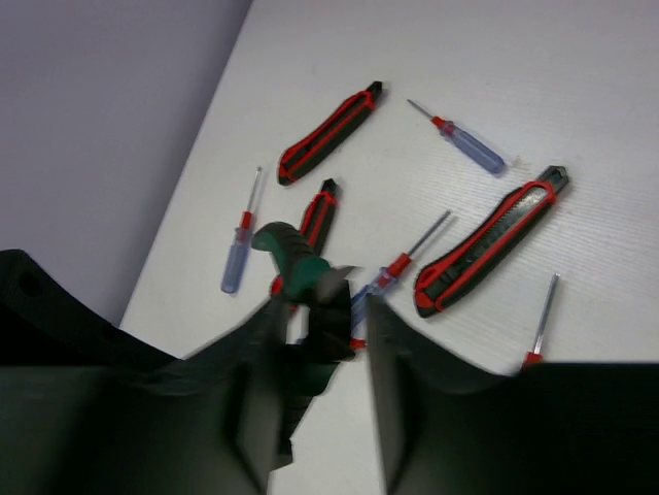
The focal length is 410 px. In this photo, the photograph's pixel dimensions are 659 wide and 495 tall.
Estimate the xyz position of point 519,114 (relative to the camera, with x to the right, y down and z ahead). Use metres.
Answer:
(0.167, -0.112, 0.347)

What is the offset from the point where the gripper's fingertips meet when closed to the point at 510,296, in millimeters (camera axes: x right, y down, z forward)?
(146, 19, 171)

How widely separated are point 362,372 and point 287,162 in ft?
0.81

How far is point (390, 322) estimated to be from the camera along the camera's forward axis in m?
0.11

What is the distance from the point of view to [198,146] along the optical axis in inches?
24.77

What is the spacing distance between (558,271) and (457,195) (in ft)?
0.35

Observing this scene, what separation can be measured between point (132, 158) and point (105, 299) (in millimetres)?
232

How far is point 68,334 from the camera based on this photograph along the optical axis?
4.89 inches

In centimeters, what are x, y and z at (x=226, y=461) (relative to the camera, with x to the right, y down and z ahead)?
(-1.7, 3.6, 6.7)

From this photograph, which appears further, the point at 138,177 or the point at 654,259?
the point at 138,177

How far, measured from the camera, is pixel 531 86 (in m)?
0.35

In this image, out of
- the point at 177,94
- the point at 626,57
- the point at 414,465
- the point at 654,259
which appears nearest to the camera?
the point at 414,465

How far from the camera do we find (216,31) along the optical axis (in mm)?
641

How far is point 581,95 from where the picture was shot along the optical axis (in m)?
0.32

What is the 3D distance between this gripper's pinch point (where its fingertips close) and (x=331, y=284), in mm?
21

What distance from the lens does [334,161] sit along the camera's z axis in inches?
18.04

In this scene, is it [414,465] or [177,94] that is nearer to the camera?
[414,465]

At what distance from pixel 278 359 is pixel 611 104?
0.33 meters

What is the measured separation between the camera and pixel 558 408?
0.102 feet

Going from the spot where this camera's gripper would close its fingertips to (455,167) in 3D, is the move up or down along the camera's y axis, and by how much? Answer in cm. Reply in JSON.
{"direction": "up", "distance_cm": 9.2}

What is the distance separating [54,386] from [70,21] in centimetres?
63.1

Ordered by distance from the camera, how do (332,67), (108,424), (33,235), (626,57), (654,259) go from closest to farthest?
(108,424) → (654,259) → (626,57) → (332,67) → (33,235)

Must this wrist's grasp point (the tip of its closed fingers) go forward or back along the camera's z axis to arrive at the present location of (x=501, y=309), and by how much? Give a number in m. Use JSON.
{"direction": "forward", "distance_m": 0.172}

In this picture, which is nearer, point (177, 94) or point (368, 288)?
point (368, 288)

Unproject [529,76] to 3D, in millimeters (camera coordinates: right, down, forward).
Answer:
(177, -146, 348)

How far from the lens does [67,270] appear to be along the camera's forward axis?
59.8cm

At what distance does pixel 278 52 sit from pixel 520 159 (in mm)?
376
